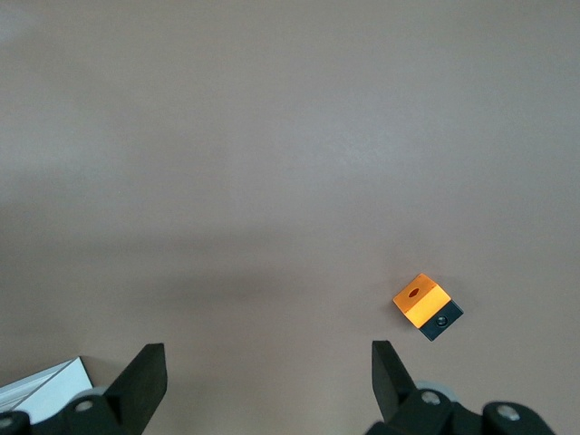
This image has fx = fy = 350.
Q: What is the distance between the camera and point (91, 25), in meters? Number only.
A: 0.581
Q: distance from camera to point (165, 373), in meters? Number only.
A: 0.172
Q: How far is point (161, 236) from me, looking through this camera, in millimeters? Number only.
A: 621
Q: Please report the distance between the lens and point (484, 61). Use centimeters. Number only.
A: 57.2
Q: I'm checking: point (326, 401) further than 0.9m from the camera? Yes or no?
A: no
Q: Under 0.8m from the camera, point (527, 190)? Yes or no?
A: yes
